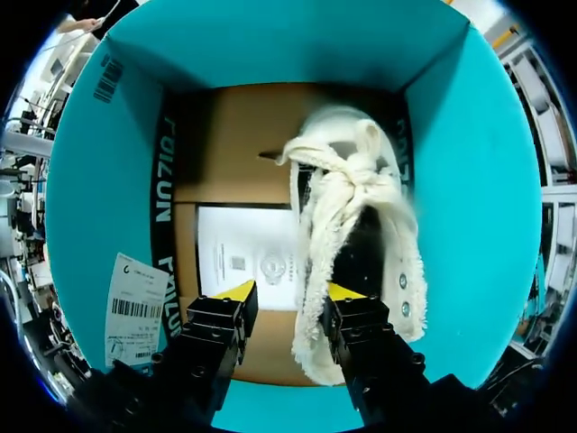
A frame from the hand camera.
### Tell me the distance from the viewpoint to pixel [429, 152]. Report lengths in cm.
Maybe 12.4 cm.

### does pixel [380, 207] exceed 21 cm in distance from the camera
no

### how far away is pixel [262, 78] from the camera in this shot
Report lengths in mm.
That's 166 mm.

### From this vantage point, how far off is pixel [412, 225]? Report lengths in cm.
Roughly 9.8 cm.

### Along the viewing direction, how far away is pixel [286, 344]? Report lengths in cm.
Close to 18.9 cm.

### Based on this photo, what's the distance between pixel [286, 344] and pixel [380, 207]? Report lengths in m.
Looks like 0.188 m.

